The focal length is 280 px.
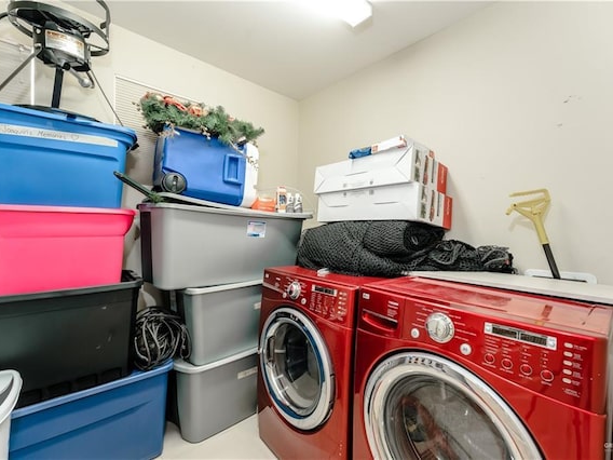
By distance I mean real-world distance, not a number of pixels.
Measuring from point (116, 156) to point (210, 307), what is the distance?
2.80ft

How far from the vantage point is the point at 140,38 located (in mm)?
1890

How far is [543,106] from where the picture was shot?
1312 millimetres

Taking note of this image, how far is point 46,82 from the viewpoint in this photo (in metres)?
1.61

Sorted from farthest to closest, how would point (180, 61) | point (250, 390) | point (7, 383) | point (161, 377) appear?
point (180, 61)
point (250, 390)
point (161, 377)
point (7, 383)

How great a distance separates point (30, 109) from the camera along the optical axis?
1203 millimetres

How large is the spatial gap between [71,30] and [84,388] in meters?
1.59

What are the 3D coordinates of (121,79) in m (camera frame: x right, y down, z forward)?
(-1.13, -0.93, 1.81)

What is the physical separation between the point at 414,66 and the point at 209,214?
1602mm

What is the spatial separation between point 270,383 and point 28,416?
35.4 inches

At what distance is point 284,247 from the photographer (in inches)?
73.3

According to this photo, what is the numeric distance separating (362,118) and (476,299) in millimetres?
1678

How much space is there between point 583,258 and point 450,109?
1.03m

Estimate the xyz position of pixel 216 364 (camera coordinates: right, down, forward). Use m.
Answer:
(-0.47, 0.70, 1.51)

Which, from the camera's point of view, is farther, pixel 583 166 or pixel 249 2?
pixel 249 2

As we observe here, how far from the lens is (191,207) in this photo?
1426 millimetres

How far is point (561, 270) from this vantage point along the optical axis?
4.10 feet

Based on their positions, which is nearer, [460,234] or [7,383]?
[7,383]

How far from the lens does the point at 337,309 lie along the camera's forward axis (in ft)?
3.55

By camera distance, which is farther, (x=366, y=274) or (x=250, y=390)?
(x=250, y=390)

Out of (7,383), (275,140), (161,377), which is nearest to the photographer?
(7,383)

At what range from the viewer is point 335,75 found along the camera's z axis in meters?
2.25

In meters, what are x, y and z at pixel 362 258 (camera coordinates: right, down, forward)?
(0.28, 0.14, 1.37)
